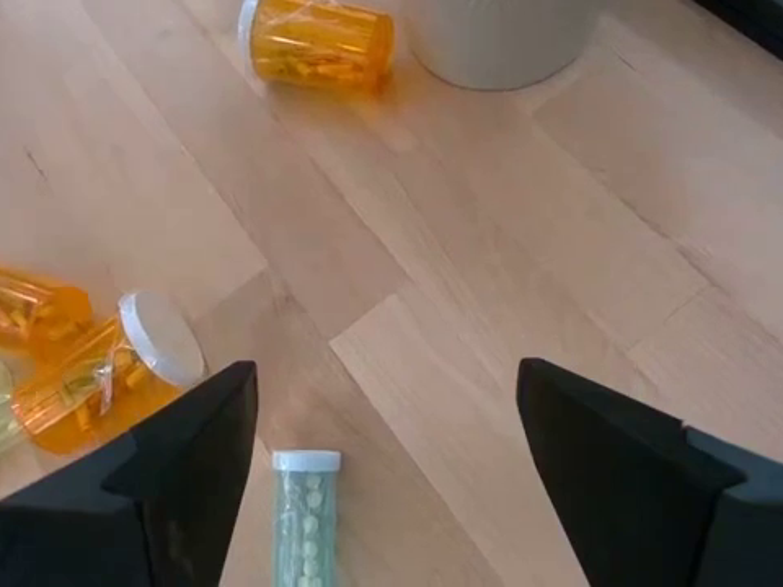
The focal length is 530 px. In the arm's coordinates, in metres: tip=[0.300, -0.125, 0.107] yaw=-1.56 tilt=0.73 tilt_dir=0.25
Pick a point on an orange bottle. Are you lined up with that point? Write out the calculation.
Orange bottle: pixel (129, 366)
Where the gripper would land if lowered vertically: (435, 431)
Offset right in the picture ≈ -0.118 m
Offset up in the picture ≈ 0.023 m
Picture right, in the arm's axes = (cos(yaw), sin(yaw)) = (cos(-1.56), sin(-1.56)) = (0.011, -1.000)
Picture up, in the arm's axes = (-sin(yaw), cos(yaw)) = (1.000, 0.011)
Move = offset right × picture right + offset up × picture up = -0.118 × (0.011, -1.000) + 0.023 × (1.000, 0.011) = (0.022, 0.118) m
Goal = tip + move = (0.300, -0.125) + (0.022, 0.118) = (0.322, -0.007) m
Length of the move = √(0.022² + 0.118²) = 0.120 m
Lined up (within 0.02 m)? 0.120 ≥ 0.02, so no
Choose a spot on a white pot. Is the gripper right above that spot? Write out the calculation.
White pot: pixel (491, 43)
Where the gripper would land if lowered vertically: (435, 431)
Offset right in the picture ≈ 0.035 m
Offset up in the picture ≈ 0.160 m
Picture right, in the arm's axes = (cos(yaw), sin(yaw)) = (cos(-1.56), sin(-1.56)) = (0.011, -1.000)
Picture up, in the arm's axes = (-sin(yaw), cos(yaw)) = (1.000, 0.011)
Move = offset right × picture right + offset up × picture up = 0.035 × (0.011, -1.000) + 0.160 × (1.000, 0.011) = (0.160, -0.033) m
Goal = tip + move = (0.300, -0.125) + (0.160, -0.033) = (0.460, -0.158) m
Length of the move = √(0.160² + (-0.033)²) = 0.163 m
Lined up (within 0.02 m)? 0.163 ≥ 0.02, so no
